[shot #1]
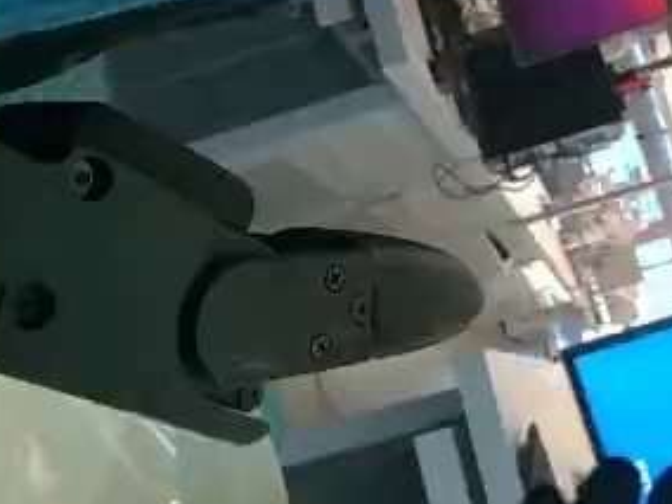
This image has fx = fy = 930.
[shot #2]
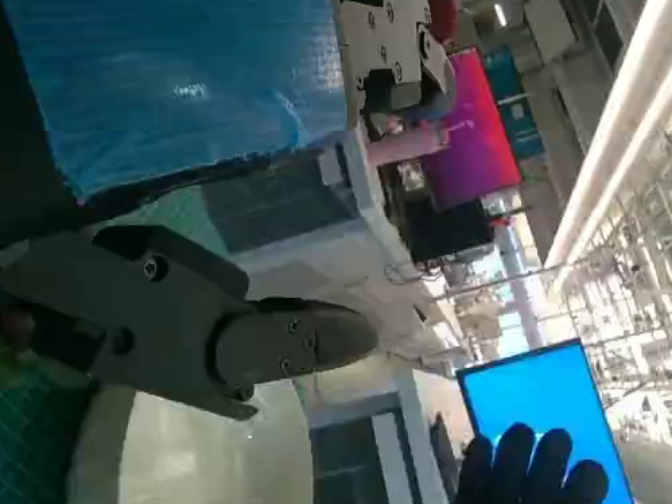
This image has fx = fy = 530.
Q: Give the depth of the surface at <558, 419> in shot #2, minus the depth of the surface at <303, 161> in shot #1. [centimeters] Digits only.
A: -64
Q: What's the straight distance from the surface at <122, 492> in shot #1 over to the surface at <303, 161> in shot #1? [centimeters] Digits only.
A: 165
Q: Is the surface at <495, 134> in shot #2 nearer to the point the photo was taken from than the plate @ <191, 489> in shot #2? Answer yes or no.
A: No.
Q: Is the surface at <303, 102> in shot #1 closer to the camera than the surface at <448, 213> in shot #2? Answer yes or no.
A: Yes.
